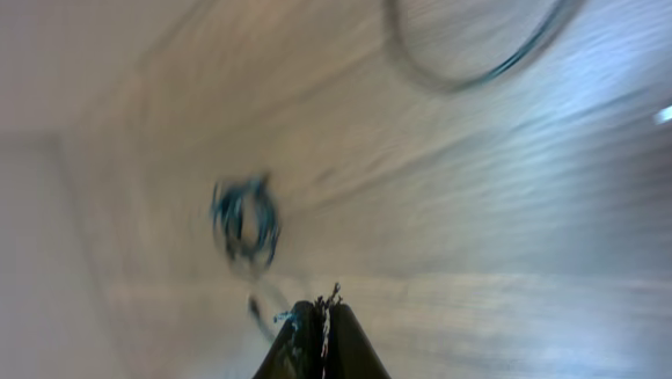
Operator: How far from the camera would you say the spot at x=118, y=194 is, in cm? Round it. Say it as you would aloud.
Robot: seventy-six centimetres
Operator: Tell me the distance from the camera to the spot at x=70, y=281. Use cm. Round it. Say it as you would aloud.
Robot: ninety centimetres
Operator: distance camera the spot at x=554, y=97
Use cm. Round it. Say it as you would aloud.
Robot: twenty-six centimetres
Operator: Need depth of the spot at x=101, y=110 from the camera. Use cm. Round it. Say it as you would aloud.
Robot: seventy-three centimetres
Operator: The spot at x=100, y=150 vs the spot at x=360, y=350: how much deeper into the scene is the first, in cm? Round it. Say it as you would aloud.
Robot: seventy-one centimetres
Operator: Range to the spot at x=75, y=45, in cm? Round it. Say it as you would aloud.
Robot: fifty-one centimetres
